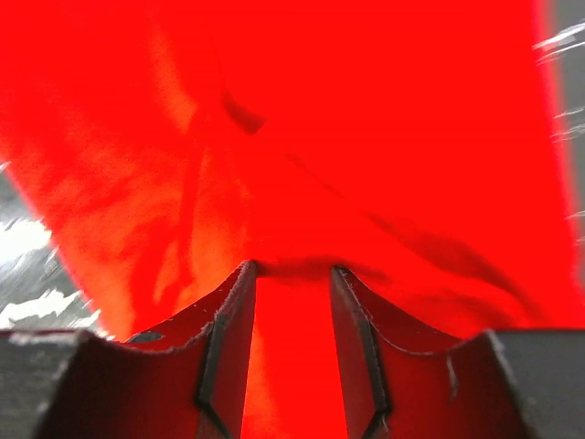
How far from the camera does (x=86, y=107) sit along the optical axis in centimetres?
15.5

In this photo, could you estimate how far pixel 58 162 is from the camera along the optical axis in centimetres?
16.3

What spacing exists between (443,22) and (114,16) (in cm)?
13.0

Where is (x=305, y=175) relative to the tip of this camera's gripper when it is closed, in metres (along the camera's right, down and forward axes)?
(0.006, -0.040, 0.007)

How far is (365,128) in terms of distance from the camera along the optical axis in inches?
5.96

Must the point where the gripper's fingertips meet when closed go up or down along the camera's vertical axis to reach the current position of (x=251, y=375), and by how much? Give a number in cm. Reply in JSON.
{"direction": "down", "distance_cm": 5.8}

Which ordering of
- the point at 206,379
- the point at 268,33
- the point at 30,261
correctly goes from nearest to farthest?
1. the point at 206,379
2. the point at 268,33
3. the point at 30,261

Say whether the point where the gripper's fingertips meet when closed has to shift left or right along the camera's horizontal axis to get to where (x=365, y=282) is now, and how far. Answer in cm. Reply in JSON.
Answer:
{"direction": "right", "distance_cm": 3.5}

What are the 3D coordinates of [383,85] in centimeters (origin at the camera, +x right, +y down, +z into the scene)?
(3.5, -5.6, 14.5)

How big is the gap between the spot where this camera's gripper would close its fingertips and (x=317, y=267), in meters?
0.023

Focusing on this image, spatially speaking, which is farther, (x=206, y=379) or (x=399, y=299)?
(x=399, y=299)

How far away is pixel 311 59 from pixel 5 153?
0.476ft

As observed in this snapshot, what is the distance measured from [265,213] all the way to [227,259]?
0.030 meters

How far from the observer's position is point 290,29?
0.140 metres

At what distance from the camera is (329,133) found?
0.152 m

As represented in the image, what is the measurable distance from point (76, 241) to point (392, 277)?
0.155 metres

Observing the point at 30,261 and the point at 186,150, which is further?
the point at 30,261

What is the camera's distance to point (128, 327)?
0.596ft

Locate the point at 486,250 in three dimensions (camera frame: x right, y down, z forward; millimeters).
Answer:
(89, 12, 165)

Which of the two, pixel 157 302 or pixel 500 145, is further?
pixel 157 302

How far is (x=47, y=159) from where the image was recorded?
16.3cm

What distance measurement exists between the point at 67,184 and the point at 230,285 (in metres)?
0.107

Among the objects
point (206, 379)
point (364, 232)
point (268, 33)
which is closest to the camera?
point (206, 379)

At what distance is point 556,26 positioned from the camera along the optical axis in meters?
0.137

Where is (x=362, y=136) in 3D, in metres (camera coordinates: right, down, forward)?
(0.028, -0.037, 0.152)

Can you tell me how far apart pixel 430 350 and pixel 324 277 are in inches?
4.21

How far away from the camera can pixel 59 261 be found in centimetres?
18.2
